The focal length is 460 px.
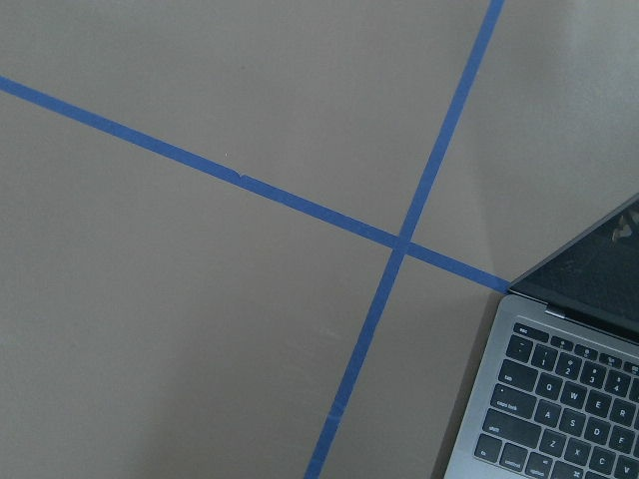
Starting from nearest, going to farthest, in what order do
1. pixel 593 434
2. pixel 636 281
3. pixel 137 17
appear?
pixel 636 281
pixel 593 434
pixel 137 17

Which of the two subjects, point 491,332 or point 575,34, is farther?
point 575,34

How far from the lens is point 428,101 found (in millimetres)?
360

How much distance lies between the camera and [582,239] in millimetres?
268

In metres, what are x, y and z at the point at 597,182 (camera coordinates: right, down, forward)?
(0.215, -0.046, 0.358)

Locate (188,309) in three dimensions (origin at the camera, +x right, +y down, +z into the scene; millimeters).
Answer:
(-98, 51, 346)

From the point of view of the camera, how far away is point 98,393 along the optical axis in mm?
340

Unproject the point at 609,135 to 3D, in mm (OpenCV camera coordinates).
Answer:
(226, -83, 360)

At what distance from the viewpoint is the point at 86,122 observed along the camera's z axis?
355 millimetres

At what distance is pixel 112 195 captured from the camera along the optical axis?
1.152ft

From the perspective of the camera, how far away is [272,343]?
1.131 ft

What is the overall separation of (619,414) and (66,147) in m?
0.46

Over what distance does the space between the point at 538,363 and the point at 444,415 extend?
0.08m

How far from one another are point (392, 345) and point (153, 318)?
0.18 meters

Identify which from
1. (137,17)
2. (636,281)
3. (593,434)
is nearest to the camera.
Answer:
(636,281)

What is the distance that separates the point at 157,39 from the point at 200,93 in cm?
5.5

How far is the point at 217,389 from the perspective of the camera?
342 mm

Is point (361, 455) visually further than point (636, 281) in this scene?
Yes

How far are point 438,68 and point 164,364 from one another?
0.31 meters

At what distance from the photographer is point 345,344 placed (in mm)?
345

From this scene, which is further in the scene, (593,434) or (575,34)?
(575,34)

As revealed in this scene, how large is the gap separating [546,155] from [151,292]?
319 mm

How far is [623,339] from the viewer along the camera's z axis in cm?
34.4
